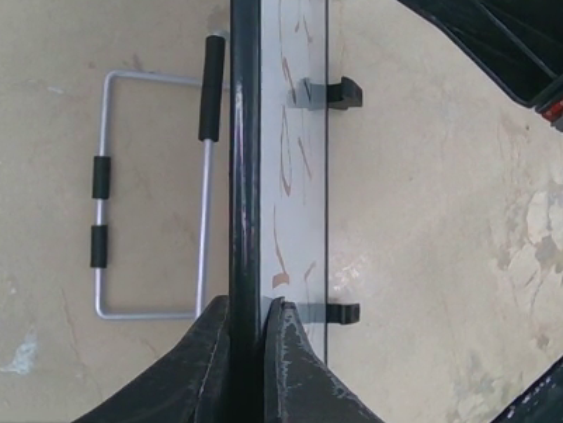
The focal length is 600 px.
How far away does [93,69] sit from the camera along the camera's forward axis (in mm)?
376

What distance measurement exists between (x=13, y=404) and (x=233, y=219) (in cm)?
29.5

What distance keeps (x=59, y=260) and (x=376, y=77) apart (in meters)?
0.257

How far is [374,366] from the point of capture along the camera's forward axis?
0.448 metres

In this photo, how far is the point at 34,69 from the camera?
1.191 feet

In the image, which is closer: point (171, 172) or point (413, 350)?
point (171, 172)

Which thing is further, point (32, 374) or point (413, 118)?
point (413, 118)

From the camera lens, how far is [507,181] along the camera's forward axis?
49.5 centimetres

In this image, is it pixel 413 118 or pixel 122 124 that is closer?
pixel 122 124

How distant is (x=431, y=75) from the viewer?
1.537ft

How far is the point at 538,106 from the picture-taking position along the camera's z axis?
260 millimetres

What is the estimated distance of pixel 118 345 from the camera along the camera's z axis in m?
0.379

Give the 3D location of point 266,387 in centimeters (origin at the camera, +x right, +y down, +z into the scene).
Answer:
(-0.2, 2.7, 9.4)

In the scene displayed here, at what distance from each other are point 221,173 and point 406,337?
190mm

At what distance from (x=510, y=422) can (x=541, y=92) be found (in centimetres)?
33.4

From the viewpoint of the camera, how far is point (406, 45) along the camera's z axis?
0.461m

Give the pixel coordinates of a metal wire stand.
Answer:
(150, 200)

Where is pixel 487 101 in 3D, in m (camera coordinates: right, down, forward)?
(0.168, -0.089, 0.488)
